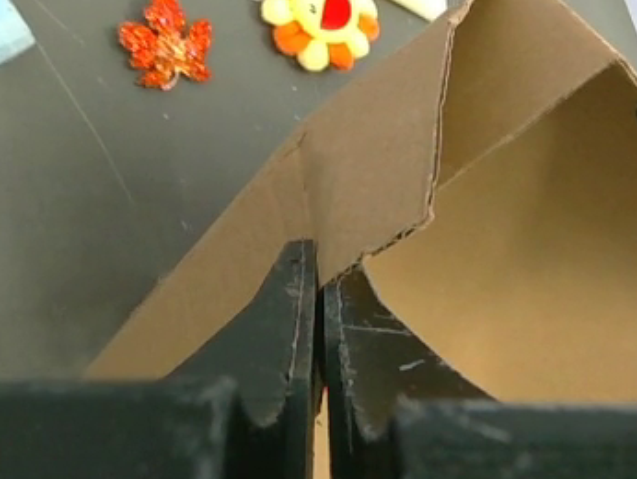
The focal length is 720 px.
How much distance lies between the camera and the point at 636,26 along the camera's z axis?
667 millimetres

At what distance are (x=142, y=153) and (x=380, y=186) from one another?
187mm

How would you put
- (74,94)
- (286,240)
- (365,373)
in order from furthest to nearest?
(74,94), (286,240), (365,373)

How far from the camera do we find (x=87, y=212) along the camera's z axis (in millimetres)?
277

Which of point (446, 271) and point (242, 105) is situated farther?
point (242, 105)

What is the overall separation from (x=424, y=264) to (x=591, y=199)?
0.211 feet

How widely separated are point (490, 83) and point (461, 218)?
86 millimetres

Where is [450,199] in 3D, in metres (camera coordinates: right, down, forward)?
(0.046, -0.014, 0.255)

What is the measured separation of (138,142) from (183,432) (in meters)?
0.275

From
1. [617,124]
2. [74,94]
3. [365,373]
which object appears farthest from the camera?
[74,94]

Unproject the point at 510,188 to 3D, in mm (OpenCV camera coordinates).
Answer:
(68, -18, 254)

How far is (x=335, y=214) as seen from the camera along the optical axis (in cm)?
13.8

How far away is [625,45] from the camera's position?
2.005 ft

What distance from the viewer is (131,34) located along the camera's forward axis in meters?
0.295

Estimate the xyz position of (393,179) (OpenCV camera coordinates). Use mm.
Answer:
(14, -11, 131)

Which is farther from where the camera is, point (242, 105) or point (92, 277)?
point (242, 105)

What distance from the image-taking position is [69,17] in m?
0.286

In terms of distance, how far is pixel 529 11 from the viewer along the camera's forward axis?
0.182 metres

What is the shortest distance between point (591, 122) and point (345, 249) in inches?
5.43

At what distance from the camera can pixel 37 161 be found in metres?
0.268

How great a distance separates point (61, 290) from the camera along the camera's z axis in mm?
266

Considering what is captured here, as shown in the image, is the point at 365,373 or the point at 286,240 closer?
the point at 365,373

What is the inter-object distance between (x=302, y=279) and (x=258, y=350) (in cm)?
3.2
